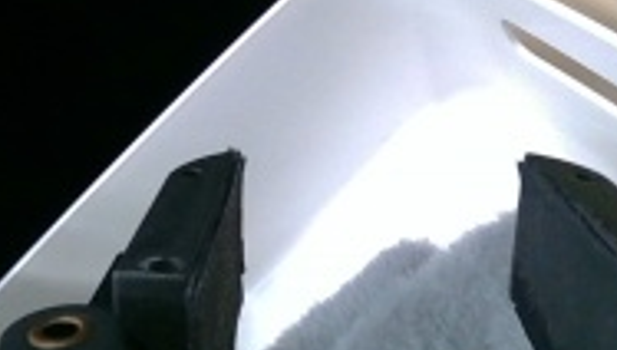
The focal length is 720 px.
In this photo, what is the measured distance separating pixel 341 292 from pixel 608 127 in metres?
0.102

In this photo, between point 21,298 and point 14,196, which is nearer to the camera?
point 21,298

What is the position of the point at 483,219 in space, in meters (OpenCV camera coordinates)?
(0.069, 0.017, 0.284)

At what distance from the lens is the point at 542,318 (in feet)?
0.310

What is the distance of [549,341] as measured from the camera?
0.093 metres

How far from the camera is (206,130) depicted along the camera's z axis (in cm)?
27.9

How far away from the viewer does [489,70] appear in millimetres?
283

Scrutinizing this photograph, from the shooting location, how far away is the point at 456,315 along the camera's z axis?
20.5 centimetres

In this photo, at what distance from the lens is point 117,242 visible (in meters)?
0.288

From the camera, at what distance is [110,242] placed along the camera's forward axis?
0.940ft

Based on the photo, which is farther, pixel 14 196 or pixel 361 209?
pixel 14 196

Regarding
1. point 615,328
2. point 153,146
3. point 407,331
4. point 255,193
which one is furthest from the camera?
point 255,193

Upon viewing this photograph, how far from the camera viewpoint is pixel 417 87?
30.7cm

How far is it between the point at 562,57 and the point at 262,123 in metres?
0.116

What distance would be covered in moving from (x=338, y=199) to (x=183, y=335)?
25.3 centimetres

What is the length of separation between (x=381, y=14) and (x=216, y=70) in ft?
0.220

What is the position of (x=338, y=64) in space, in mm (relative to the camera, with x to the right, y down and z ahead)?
(12, -44, 285)

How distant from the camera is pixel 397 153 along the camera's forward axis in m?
0.318

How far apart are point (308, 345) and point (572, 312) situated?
0.158 m

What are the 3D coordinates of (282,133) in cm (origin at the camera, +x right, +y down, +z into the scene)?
(-1.1, -1.7, 29.4)

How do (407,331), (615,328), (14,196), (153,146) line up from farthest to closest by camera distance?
(14,196) → (153,146) → (407,331) → (615,328)

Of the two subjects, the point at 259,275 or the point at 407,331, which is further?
the point at 259,275

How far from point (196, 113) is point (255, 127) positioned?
26 millimetres
